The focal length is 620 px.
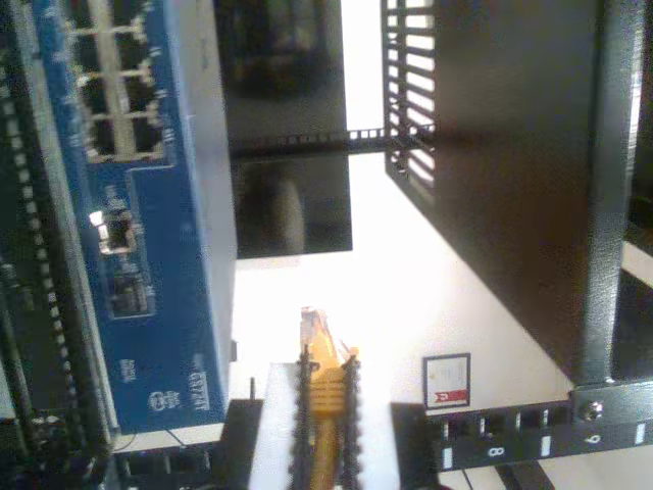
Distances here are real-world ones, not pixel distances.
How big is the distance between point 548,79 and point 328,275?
278.7cm

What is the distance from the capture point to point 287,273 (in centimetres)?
301.3

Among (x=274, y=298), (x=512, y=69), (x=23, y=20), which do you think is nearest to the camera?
(x=23, y=20)

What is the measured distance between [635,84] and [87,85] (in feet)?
0.64

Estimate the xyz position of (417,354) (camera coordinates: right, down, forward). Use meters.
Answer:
(0.421, 0.563, 3.131)

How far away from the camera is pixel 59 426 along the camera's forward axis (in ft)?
0.79

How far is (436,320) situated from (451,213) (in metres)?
2.73

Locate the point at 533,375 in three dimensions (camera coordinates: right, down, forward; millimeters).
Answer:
(1006, 669, 3160)

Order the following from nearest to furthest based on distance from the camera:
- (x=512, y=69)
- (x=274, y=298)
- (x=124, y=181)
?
(x=124, y=181), (x=512, y=69), (x=274, y=298)

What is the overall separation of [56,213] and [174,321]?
0.06 m

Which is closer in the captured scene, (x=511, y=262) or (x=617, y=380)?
(x=617, y=380)

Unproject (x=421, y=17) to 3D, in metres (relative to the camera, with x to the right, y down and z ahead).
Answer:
(0.067, -0.171, 0.474)

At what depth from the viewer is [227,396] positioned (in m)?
0.26

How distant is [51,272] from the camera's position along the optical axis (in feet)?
0.73

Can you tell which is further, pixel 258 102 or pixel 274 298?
pixel 274 298

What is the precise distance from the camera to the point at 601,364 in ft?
0.87

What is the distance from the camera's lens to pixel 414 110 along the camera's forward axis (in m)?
0.52

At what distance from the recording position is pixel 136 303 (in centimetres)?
24.0

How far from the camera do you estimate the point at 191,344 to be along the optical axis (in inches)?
9.78

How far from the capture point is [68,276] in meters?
0.23

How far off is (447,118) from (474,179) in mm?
67

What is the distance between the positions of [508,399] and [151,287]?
3191 mm
